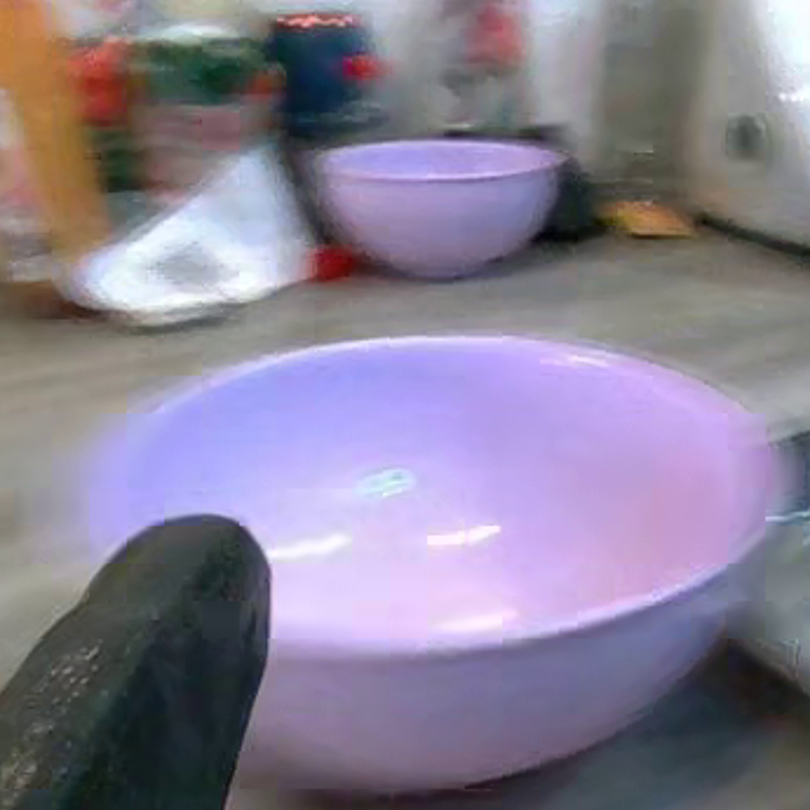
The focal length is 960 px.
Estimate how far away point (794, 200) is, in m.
0.566
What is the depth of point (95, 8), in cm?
50.0
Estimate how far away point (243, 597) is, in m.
0.093
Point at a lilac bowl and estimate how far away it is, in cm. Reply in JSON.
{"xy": [433, 207], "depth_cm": 52.0}
